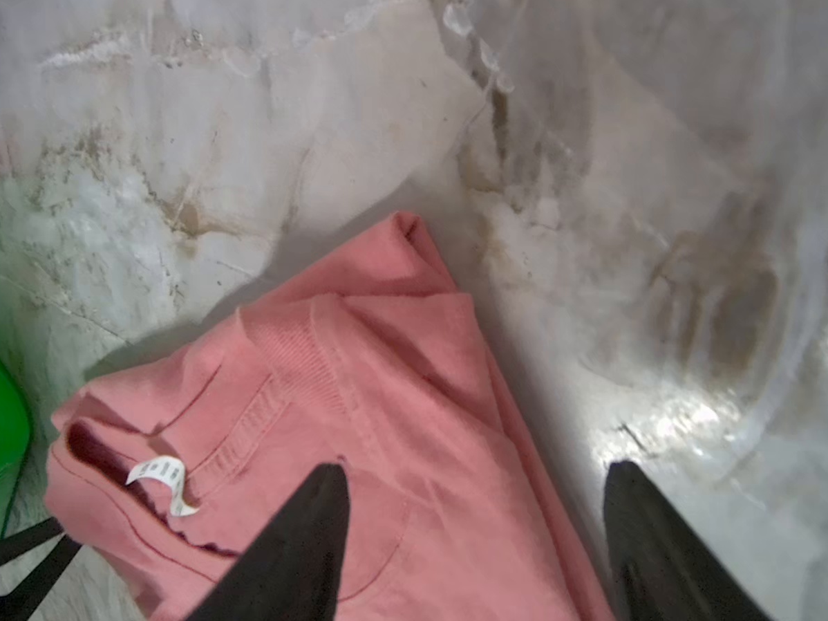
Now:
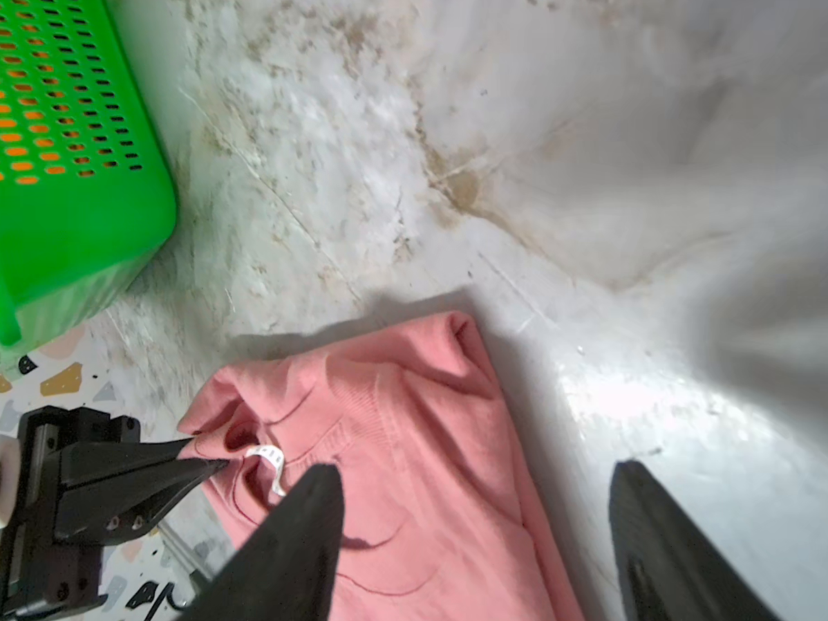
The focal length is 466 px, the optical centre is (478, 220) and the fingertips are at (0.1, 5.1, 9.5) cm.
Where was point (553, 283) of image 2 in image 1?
[259, 250]
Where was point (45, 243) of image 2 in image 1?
out of view
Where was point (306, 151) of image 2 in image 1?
[93, 262]
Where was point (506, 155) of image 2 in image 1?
[200, 176]
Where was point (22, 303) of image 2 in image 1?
out of view
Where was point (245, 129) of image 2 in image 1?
[49, 275]
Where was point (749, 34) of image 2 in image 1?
[260, 30]
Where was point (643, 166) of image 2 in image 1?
[258, 134]
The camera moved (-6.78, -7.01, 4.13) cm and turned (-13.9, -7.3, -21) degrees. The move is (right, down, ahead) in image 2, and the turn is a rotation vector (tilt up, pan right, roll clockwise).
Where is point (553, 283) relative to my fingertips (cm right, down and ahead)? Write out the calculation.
Match in image 1: (259, 250)
Lens distortion: small
Without the rotation = (259, 250) rotated by (13.9, 7.3, 21) degrees = (345, 70)
Shift in y = 70 - 283 = -213 px
Pixels from centre = 70 - 220 = -150 px
Depth = (focal length * move down - pixels from centre * move ahead) / shift = (466 * (-7.01) - (-150) * 4.13) / (-213) = (-3266.66 - (-619.5)) / (-213) = -2647.16 / (-213) = 12.4 cm
Right of the camera ~ 2.0 cm
Down from the camera ~ 1.5 cm
Offset = (right, down, depth) - fingertips = (2.0, 1.5, 12.4) - (0.1, 5.1, 9.5) = (1.9, -3.6, 2.9) cm
Would the fingertips close on that exact spot? no
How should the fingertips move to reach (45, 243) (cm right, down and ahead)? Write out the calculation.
Match in image 1: out of view, so can't triangulate
Depth by eye ~ 23.3 cm
Right of the camera ~ -21.7 cm
Down from the camera ~ 1.0 cm
Offset = (right, down, depth) - fingertips = (-21.7, 1.0, 23.3) - (0.1, 5.1, 9.5) = (-21.8, -4.1, 13.8) cm
Would the fingertips close on that exact spot? no
